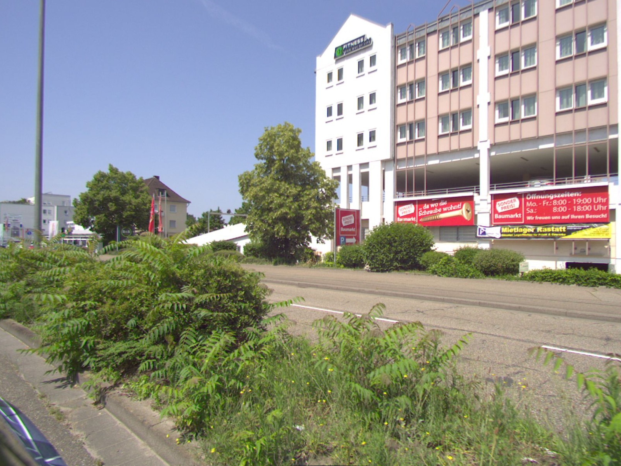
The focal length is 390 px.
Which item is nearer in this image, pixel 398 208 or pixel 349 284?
pixel 349 284

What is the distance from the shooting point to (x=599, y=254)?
20.1m

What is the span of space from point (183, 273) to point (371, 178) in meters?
19.9

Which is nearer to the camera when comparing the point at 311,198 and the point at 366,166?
the point at 311,198

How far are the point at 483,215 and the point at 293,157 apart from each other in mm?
12465

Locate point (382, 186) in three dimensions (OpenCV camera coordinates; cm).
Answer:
(555, -342, 2949)

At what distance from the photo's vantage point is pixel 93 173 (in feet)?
153

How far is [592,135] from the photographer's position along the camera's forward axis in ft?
66.2

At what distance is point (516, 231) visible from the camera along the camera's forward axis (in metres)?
22.5

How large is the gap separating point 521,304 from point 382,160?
21419 mm

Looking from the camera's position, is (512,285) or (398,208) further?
(398,208)

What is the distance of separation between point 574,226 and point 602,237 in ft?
4.49

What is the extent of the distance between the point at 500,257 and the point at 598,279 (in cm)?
327

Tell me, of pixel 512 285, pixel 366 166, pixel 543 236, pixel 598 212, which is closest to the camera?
pixel 512 285

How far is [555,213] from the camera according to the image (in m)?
21.0

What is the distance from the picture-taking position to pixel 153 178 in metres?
75.6

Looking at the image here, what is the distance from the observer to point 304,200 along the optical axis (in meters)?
23.5

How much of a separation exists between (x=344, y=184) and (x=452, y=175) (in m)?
9.32

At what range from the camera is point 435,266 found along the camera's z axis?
16309mm

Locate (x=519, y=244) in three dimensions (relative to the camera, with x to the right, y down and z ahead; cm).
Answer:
(1270, 68, 2293)

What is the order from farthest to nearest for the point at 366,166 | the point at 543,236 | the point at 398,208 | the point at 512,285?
the point at 366,166 → the point at 398,208 → the point at 543,236 → the point at 512,285

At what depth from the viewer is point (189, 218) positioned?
200 feet

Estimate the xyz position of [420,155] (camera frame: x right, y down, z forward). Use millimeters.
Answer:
(7988, -5456, 27731)
